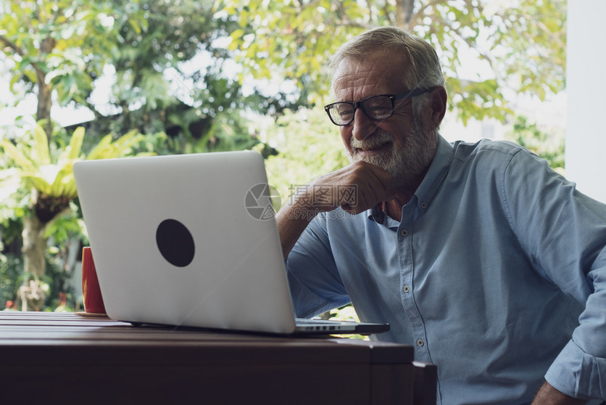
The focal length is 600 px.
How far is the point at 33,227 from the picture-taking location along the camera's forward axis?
5127 millimetres

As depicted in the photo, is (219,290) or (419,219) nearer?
(219,290)

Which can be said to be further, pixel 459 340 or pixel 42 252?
pixel 42 252

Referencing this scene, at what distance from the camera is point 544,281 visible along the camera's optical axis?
1.19m

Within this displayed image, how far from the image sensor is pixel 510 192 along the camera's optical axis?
46.2 inches

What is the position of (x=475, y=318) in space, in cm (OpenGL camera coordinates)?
(34, -23, -118)

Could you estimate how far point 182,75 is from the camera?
7.83 meters

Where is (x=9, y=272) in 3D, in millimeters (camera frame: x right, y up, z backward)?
(-2633, -628, -5380)

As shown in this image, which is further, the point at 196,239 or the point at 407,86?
the point at 407,86

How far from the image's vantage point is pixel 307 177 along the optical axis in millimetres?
3781

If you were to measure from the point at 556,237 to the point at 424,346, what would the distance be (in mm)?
342

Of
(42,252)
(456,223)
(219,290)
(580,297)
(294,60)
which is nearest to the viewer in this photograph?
(219,290)

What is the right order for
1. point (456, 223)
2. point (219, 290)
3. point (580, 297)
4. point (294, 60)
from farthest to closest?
point (294, 60) → point (456, 223) → point (580, 297) → point (219, 290)

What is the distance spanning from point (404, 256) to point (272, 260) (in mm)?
638

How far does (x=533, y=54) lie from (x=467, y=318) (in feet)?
13.3

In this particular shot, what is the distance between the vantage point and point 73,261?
6.48 m

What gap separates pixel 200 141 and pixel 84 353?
712 centimetres

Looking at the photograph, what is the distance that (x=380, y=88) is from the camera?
1342 mm

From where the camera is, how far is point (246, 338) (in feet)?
2.19

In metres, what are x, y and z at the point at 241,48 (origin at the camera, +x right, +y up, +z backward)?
(-0.42, 1.06, -4.14)

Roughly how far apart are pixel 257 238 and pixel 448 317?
640mm

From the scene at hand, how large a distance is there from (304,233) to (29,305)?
423 cm

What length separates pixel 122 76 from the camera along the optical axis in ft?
24.2
